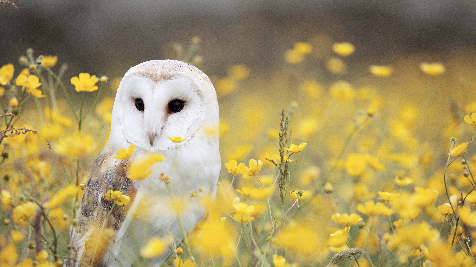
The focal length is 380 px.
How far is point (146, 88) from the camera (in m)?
0.305
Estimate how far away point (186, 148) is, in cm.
32.1
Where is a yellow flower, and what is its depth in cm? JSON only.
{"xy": [374, 209], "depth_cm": 30.6}
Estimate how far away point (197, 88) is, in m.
0.316
